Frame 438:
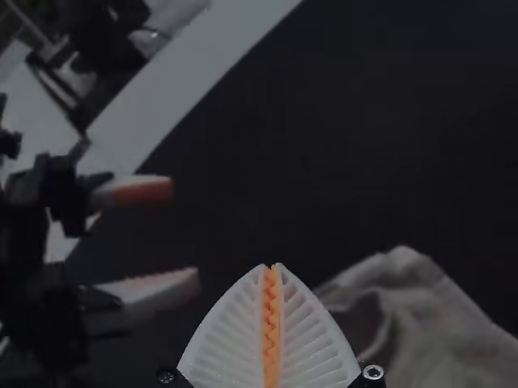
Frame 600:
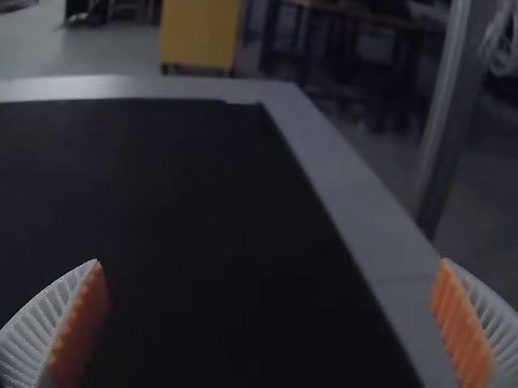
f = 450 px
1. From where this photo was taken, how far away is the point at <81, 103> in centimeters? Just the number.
80.1
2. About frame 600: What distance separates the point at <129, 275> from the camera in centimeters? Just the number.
39.3
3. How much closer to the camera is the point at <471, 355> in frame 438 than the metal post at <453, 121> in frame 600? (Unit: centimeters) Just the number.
77.2
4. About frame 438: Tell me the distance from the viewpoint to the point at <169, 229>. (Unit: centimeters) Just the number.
42.1
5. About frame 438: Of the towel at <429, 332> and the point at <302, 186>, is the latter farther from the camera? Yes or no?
yes
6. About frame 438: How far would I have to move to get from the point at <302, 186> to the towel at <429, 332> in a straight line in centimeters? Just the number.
17.3
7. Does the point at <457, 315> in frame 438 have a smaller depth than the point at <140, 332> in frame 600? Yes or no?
yes
